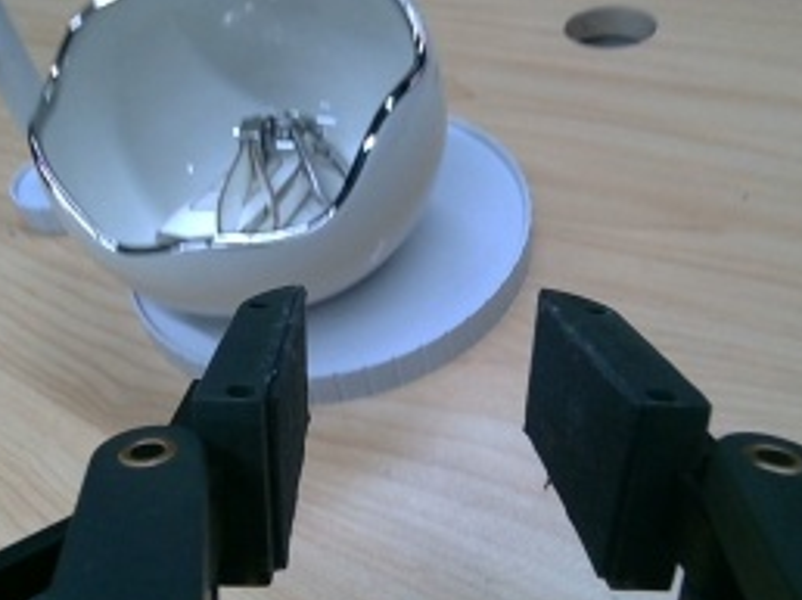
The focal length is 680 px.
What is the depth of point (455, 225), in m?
0.268
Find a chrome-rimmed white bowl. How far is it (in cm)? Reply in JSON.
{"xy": [237, 132], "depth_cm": 26.8}
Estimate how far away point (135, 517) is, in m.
0.061
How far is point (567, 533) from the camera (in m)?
0.194
